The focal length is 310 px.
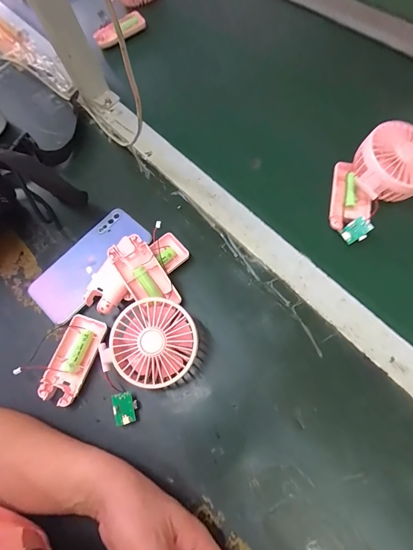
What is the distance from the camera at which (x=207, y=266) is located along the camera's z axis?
380 millimetres

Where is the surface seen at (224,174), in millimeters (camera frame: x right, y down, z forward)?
(47, -258, 788)

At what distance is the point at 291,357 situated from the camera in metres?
0.332

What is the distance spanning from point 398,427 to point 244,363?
0.158 meters

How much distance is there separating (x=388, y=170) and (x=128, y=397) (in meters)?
0.376

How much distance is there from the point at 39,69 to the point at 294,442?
2.423 feet

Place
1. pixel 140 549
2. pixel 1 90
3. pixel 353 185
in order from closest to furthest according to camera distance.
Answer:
1. pixel 140 549
2. pixel 353 185
3. pixel 1 90

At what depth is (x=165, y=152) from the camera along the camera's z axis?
1.489 ft

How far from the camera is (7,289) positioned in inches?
16.13

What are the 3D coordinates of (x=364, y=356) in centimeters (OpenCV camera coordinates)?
(16.4, 8.5, 31.9)

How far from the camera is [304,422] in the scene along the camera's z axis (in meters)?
0.306

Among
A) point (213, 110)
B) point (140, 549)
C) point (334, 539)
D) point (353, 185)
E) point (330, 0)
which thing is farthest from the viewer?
point (213, 110)

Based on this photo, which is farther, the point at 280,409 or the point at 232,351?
the point at 232,351

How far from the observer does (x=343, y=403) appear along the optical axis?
12.07 inches

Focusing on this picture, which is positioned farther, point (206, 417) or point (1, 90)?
point (1, 90)

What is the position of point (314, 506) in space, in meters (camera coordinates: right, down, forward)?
(0.099, 0.212, 0.281)

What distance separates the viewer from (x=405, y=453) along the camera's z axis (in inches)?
11.40

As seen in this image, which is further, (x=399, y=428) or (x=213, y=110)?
(x=213, y=110)

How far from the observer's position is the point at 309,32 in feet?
1.830

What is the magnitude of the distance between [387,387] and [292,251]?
17.1 centimetres

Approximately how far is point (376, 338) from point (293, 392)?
0.103 m

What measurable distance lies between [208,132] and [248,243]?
473 millimetres

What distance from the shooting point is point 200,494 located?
29.4cm
